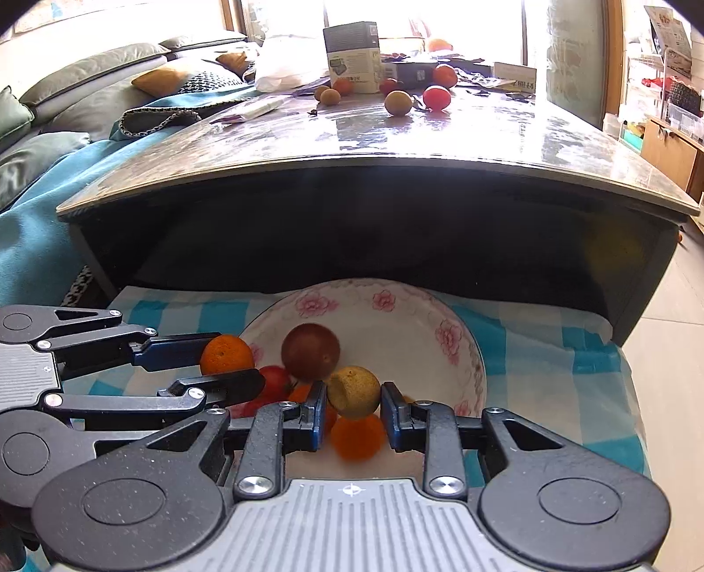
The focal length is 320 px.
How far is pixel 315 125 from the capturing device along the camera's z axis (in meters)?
0.266

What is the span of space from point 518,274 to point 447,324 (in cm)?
7.3

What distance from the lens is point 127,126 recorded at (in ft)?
1.591

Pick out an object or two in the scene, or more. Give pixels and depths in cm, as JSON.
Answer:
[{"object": "glossy stone-topped table", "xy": [374, 145], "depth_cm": 19.0}, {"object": "cardboard carton", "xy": [354, 57], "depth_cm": 40.1}, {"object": "dull yellow-brown round fruit", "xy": [353, 392], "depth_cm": 13.7}, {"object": "blue-and-white checked cloth", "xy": [572, 374], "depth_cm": 20.5}, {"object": "dark reddish-brown round fruit", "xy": [310, 352], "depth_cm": 21.7}]

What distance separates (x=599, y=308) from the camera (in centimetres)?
23.0

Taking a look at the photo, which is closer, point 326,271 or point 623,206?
point 623,206

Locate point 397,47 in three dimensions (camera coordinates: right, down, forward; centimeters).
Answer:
(20.4, -119.3, 111.2)

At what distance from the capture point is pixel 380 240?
23.7cm

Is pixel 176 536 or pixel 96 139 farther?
pixel 96 139

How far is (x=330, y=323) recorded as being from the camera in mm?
268

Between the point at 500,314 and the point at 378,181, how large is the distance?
0.469 feet

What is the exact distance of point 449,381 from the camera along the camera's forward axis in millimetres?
210

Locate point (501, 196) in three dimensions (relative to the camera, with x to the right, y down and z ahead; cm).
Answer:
(9.5, -7.3, 18.4)

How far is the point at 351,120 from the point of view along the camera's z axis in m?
0.263

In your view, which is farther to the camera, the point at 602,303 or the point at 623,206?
the point at 602,303

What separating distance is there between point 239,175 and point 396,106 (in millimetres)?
159

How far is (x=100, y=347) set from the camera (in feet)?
0.405

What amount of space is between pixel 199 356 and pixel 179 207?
0.497 ft
